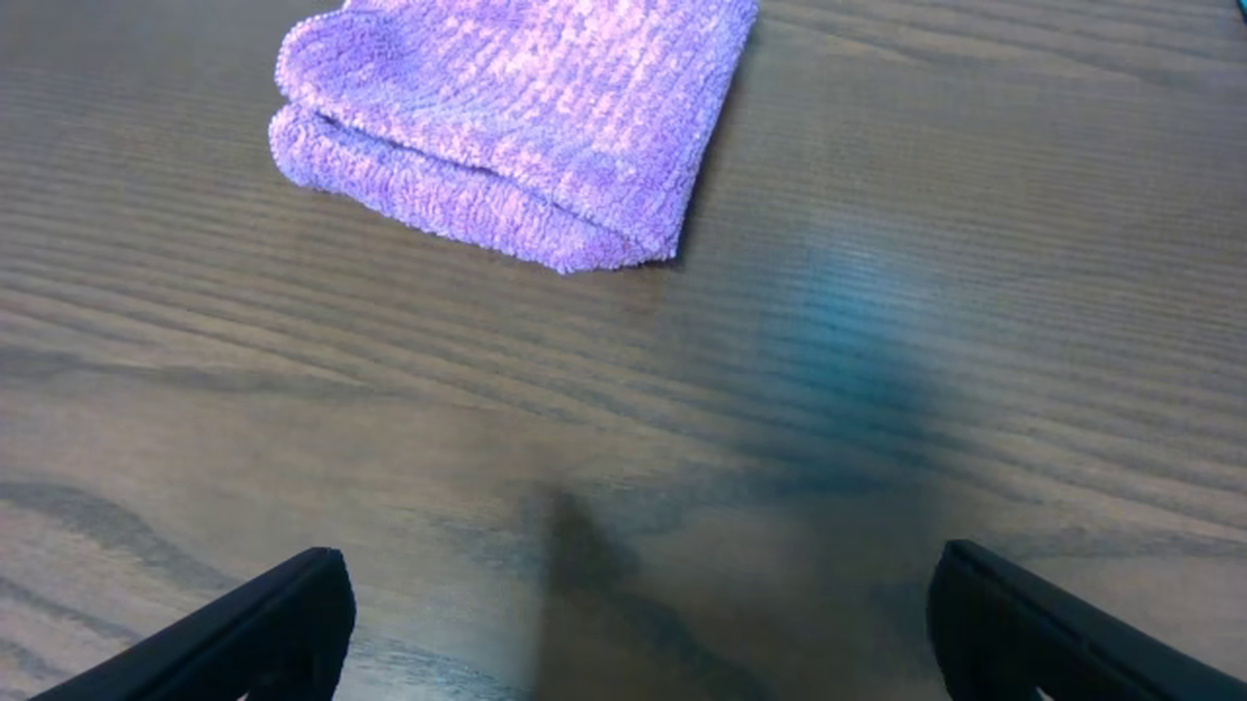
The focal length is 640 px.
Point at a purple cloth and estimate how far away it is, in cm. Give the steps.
Location: (503, 117)
Edge pixels: (271, 136), (708, 136)
Size in the image = 708 - 271 = 437 px
Physical size ≈ 15.1 cm
Distance from the camera = focal length * physical size / size in the image = 640 * 15.1 / 437 = 22.1 cm
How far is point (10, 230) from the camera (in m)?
0.239
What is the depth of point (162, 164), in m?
0.252
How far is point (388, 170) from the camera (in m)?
0.213
